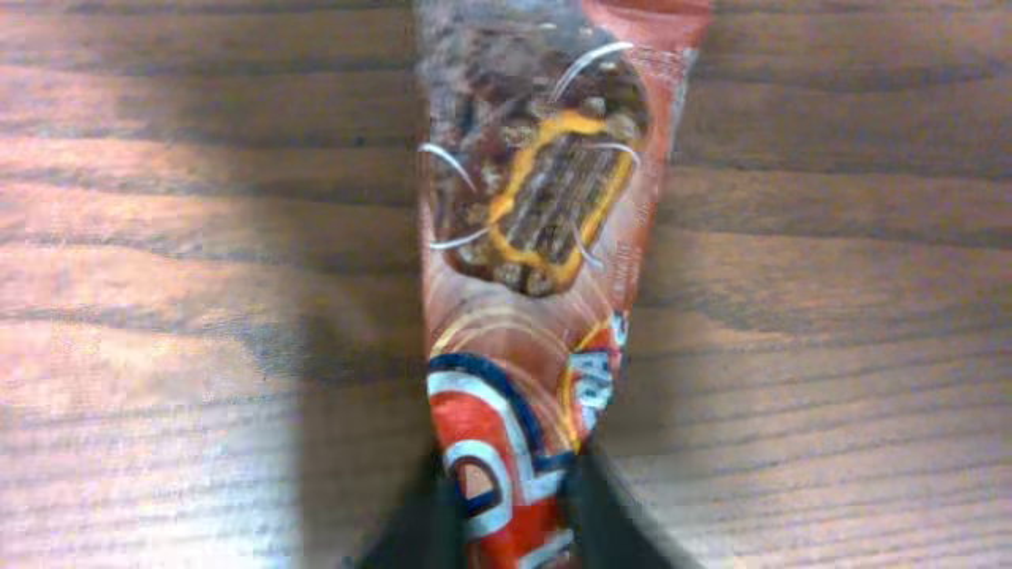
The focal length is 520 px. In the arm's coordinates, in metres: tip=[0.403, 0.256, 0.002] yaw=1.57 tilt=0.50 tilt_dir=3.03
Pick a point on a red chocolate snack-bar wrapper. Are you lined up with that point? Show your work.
Red chocolate snack-bar wrapper: pixel (538, 204)
Spot straight below the gripper: (500, 470)
Error right in the picture ≈ 0.004 m
Error up in the picture ≈ 0.046 m
Picture right, in the arm's axes = (cos(yaw), sin(yaw)) = (cos(1.57), sin(1.57)) = (0.001, 1.000)
Picture up, in the arm's axes = (-sin(yaw), cos(yaw)) = (-1.000, 0.001)
Move = error right × picture right + error up × picture up = 0.004 × (0.001, 1.000) + 0.046 × (-1.000, 0.001) = (-0.046, 0.004) m
Goal = tip + move = (0.403, 0.256) + (-0.046, 0.004) = (0.357, 0.260) m
Distance to move = √((-0.046)² + 0.004²) = 0.046 m
Lined up (within 0.02 m)? 0.046 ≥ 0.02, so no
